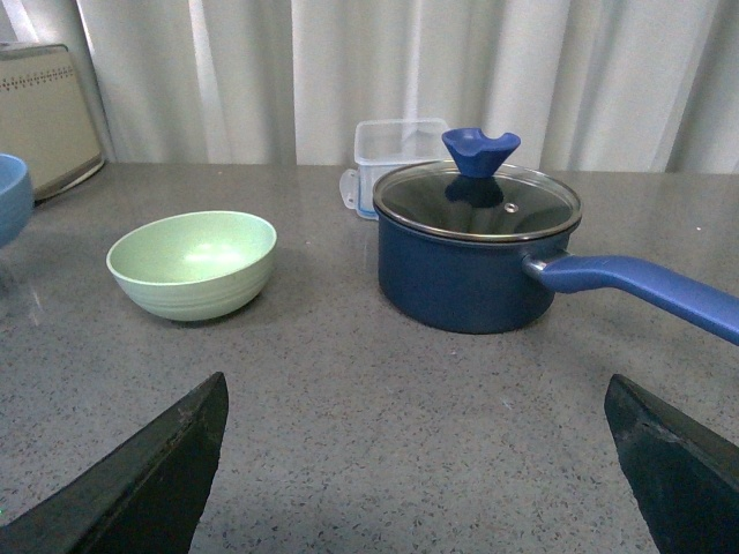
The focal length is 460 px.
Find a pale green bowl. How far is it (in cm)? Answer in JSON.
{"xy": [193, 263], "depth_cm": 43.1}
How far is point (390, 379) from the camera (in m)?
0.321
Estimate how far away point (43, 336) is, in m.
0.367
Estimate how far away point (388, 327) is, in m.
0.374
